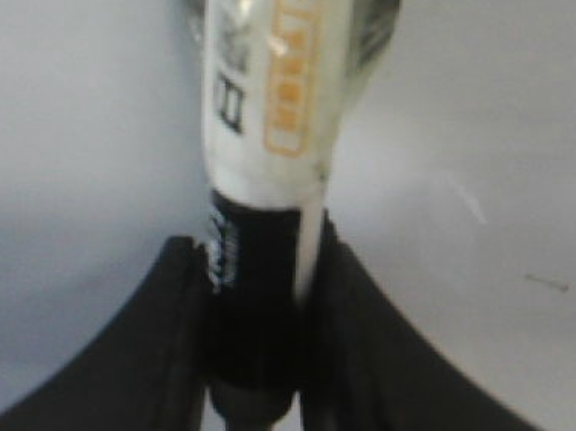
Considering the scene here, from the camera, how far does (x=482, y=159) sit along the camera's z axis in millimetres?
118

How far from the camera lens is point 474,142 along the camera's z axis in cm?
11.6

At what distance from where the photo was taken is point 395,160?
119mm

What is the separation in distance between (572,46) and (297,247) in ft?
0.158

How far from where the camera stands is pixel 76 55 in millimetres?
112

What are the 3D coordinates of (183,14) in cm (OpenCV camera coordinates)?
(-1.5, -2.9, 10.4)

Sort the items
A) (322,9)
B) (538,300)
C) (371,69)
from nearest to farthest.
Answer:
(322,9)
(371,69)
(538,300)

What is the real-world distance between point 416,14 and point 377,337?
0.046 m

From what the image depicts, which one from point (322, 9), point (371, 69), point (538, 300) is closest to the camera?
point (322, 9)

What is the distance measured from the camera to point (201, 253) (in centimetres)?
11.7

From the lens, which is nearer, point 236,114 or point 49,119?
point 236,114

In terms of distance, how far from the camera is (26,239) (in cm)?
13.3

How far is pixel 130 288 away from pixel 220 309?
0.110 ft

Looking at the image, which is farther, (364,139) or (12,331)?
(12,331)

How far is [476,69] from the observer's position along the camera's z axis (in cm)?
10.9

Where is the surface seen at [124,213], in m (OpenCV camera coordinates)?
(-0.028, 0.000, 0.128)

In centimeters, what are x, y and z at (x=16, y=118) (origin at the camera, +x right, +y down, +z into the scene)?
(-4.4, -1.6, 11.9)

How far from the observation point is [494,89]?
111mm

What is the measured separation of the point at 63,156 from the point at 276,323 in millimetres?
45

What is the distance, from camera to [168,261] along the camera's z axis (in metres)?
0.112

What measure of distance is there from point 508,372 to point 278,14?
0.290 ft

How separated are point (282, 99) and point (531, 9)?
0.131 ft

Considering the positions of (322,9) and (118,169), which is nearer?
(322,9)
